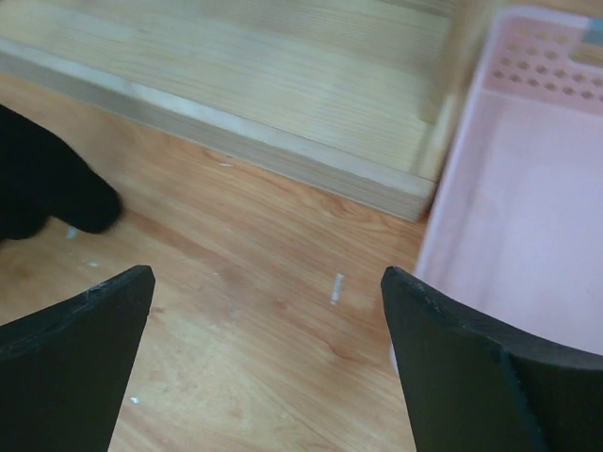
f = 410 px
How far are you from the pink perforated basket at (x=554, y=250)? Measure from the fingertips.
About 28.5 centimeters.

